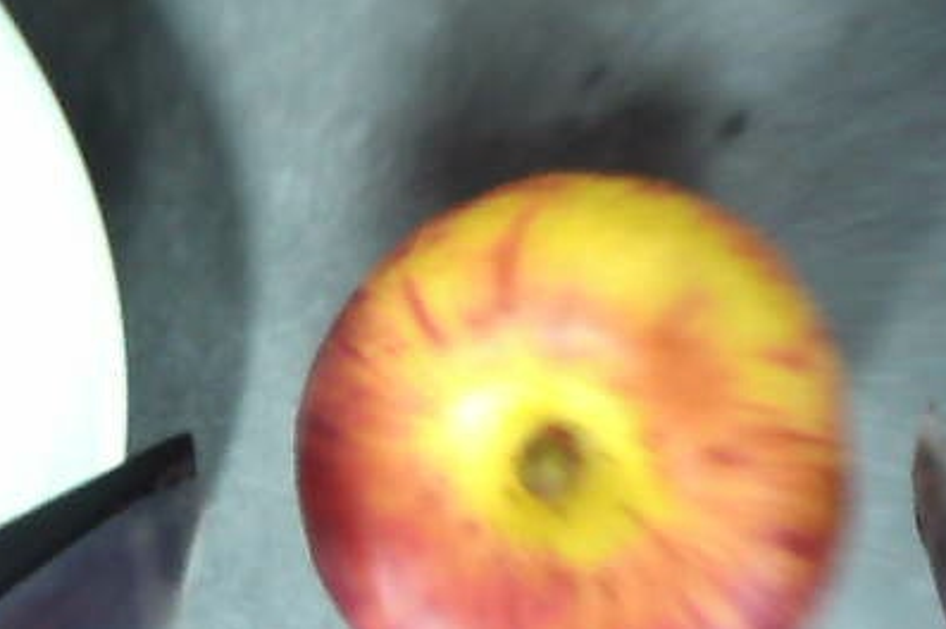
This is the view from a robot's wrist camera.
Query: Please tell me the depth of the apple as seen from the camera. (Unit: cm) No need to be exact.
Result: around 12 cm
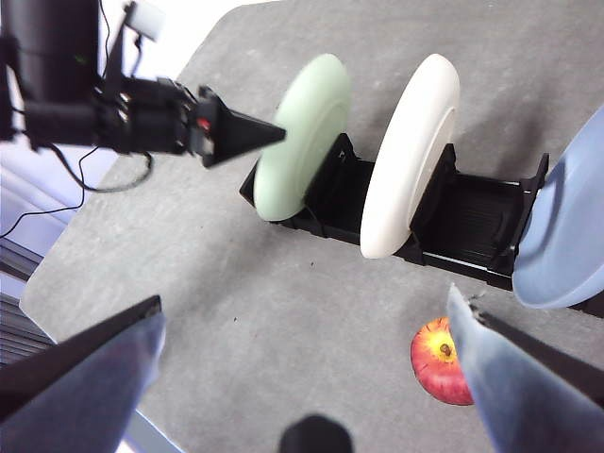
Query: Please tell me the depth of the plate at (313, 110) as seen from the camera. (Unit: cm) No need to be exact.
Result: around 42 cm
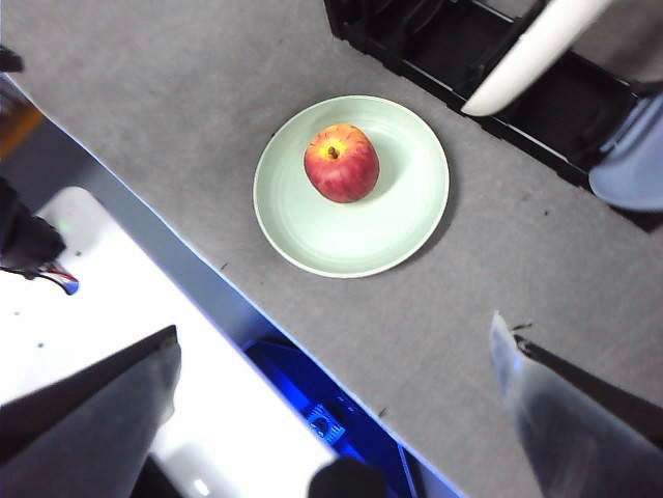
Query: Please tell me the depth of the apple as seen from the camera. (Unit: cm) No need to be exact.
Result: around 43 cm
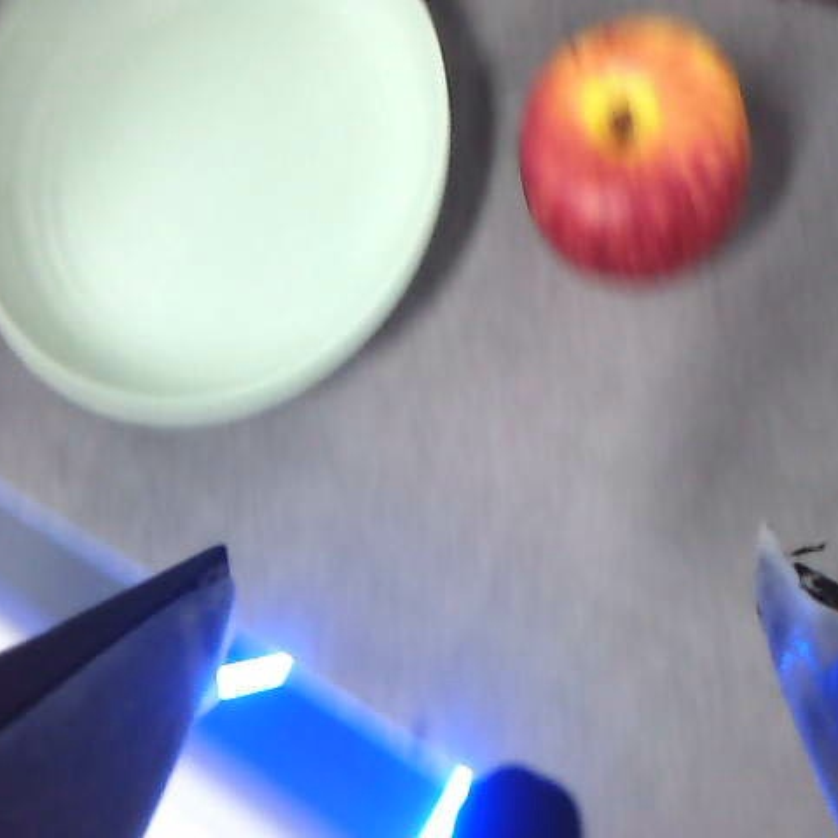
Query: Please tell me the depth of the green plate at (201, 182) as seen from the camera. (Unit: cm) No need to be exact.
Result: around 32 cm
